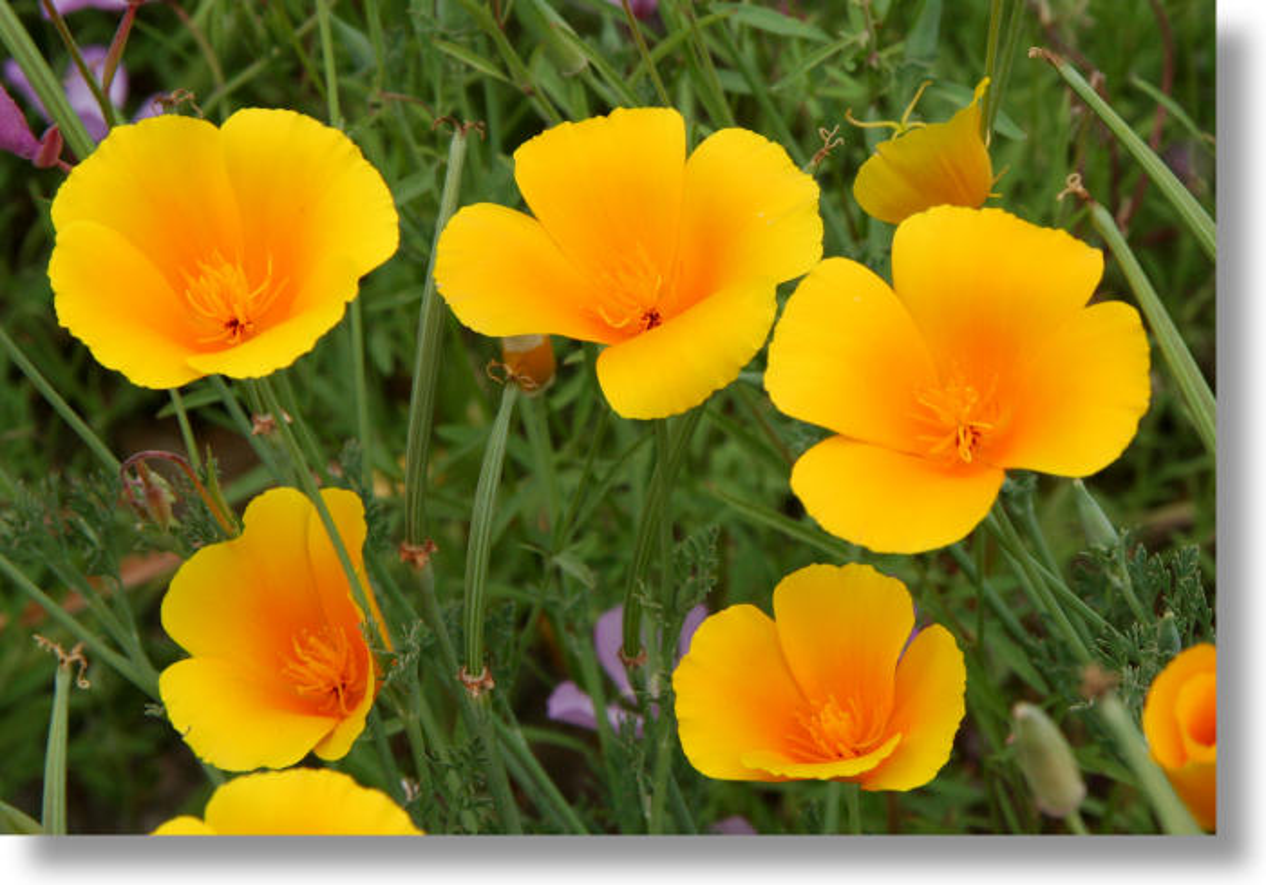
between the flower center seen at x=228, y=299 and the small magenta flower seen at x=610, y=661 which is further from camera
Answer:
the small magenta flower
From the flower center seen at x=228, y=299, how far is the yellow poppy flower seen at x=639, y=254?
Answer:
6.2 cm
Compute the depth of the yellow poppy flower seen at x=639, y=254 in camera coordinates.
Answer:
37.3 cm
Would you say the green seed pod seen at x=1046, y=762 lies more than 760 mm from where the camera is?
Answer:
nope
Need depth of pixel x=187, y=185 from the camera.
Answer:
37.7 cm
